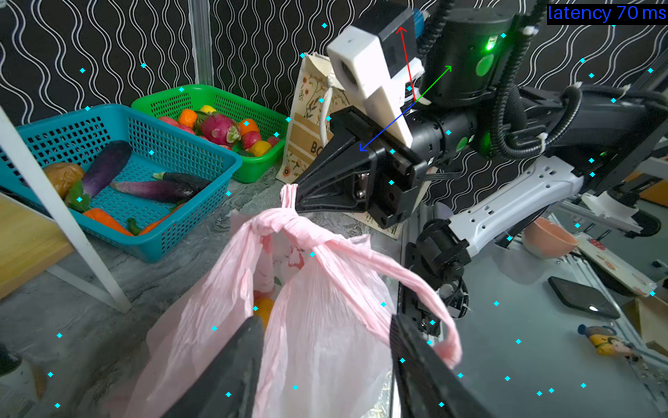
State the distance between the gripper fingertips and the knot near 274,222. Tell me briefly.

roughly 6.8cm

